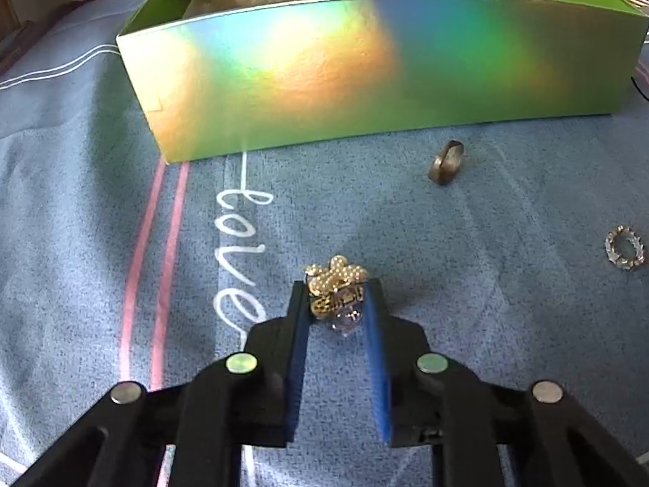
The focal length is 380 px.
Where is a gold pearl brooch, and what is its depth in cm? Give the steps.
Position in the image: (337, 282)
Edge pixels: (327, 322), (339, 254)
Apparent span = sqrt((339 - 327)^2 + (322 - 254)^2) = 69 px
True span ≈ 2.4 cm
Depth = focal length * true span / apparent span = 380 * 2.4 / 69 = 13.2 cm
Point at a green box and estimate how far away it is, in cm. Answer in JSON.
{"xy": [384, 75], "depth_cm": 15.7}
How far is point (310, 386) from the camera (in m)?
0.111
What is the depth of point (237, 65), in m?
0.143
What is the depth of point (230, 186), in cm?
16.9
